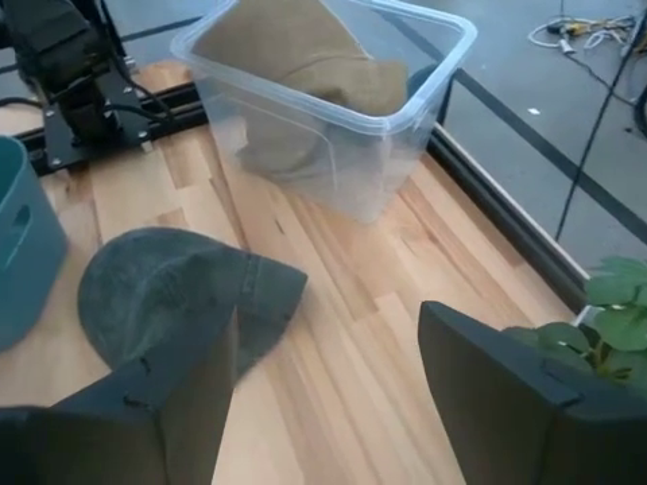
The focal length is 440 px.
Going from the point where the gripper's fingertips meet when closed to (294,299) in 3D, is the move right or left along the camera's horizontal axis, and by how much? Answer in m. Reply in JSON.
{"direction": "left", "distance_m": 0.028}

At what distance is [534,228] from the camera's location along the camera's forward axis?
0.45m

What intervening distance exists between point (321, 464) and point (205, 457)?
289 mm

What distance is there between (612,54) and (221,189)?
2385 millimetres

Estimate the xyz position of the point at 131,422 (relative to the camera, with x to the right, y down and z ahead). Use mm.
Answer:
(-22, 21, 48)

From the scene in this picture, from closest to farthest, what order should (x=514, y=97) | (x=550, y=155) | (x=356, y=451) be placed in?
(x=356, y=451)
(x=550, y=155)
(x=514, y=97)

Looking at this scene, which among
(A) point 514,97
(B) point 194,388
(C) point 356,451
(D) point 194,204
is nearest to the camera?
(B) point 194,388

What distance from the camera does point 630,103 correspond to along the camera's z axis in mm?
1948

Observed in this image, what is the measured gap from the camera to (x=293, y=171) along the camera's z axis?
469mm

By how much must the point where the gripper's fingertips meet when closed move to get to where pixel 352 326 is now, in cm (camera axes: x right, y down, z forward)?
(2.3, 5.8, 29.3)

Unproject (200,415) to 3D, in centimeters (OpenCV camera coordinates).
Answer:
(-2.1, 2.9, 7.2)

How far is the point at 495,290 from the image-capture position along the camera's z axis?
42.6 centimetres

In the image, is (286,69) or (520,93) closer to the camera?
(286,69)

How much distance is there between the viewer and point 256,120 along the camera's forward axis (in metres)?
0.43

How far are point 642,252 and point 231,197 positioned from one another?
59.42 inches

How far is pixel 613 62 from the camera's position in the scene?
7.005 ft

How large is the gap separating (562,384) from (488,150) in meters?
1.88

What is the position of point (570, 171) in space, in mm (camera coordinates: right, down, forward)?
(933, -268, 1718)

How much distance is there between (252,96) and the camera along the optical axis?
15.81 inches

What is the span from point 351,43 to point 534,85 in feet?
6.40

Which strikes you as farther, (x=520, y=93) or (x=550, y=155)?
(x=520, y=93)

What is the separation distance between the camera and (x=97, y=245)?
46.0 cm

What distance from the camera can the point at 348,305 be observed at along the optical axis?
416 mm

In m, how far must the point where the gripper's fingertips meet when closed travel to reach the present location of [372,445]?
0.27

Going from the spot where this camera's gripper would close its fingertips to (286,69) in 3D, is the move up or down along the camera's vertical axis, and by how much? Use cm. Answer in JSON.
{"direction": "up", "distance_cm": 17.8}

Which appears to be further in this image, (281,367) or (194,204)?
(194,204)

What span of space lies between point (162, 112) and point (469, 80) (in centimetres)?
185.0
